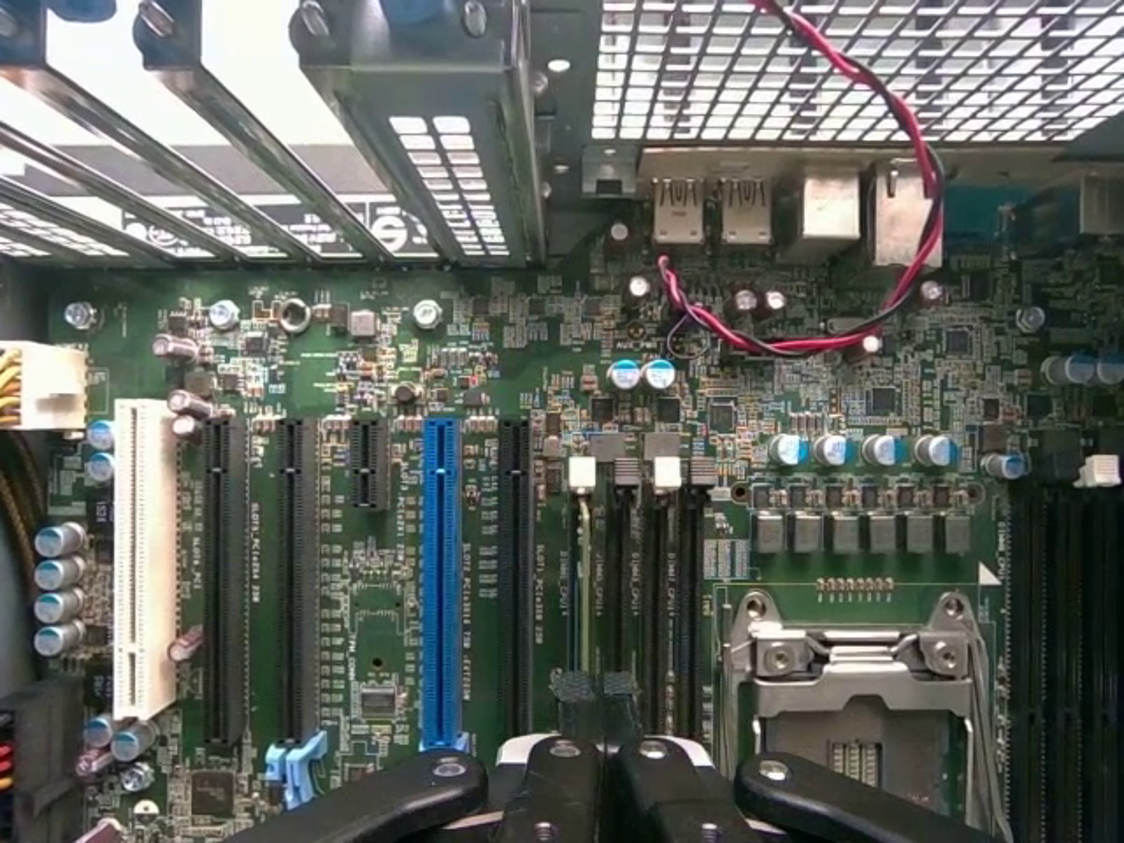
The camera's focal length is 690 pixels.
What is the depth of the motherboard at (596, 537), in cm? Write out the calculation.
Real size ~ 26.8 cm
Edges: (89, 551), (1011, 527)
Apparent size = sqrt((1011 - 89)**2 + (551 - 527)**2) = 922 px
Distance = focal length * real size / apparent size = 690 * 26.8 / 922 = 20.1 cm
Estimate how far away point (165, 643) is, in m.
0.193
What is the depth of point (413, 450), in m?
0.200
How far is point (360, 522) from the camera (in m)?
0.200
